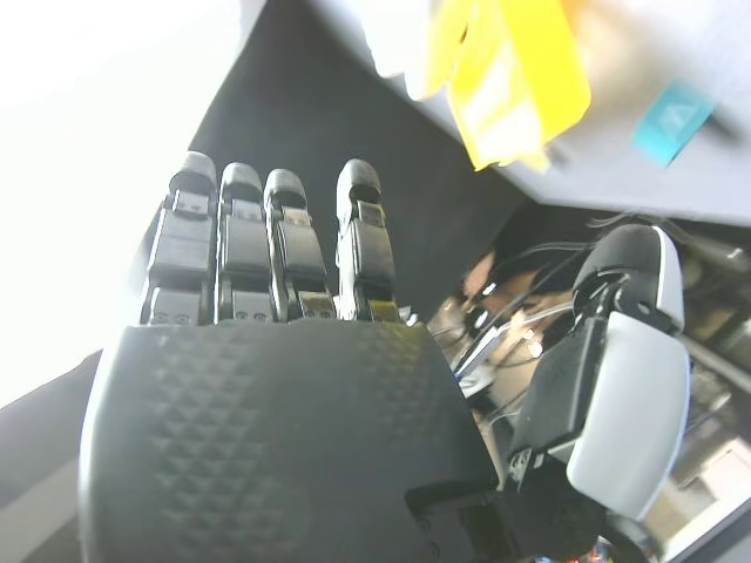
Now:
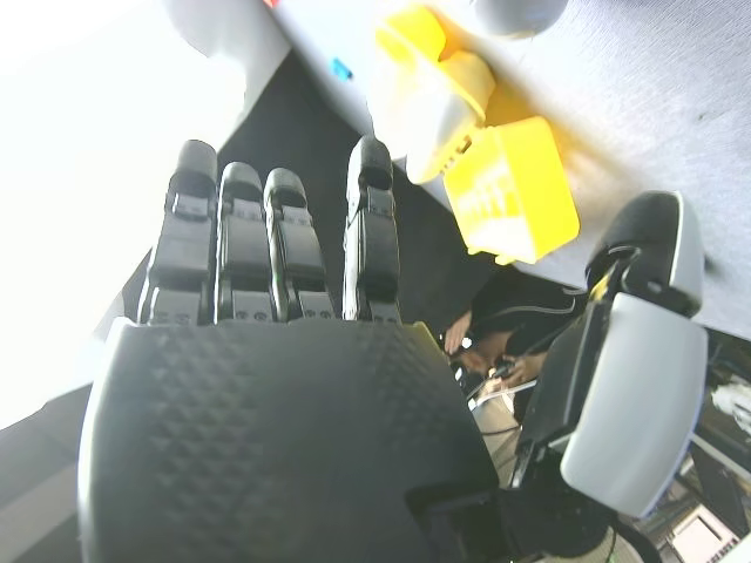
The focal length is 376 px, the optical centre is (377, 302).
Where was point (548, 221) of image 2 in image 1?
[555, 95]
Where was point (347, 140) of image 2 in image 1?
[350, 69]
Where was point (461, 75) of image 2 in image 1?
out of view
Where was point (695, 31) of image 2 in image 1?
out of view
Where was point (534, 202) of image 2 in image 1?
[539, 74]
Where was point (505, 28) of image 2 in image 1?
out of view
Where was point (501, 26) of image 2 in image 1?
out of view
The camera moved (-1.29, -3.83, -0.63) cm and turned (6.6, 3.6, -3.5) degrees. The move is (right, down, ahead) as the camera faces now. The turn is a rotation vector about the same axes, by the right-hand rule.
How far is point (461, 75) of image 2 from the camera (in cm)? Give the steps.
Match in image 1: out of view, so can't triangulate
Estimated depth ~ 22.4 cm
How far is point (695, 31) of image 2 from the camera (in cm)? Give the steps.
Match in image 1: out of view, so can't triangulate
Estimated depth ~ 11.8 cm
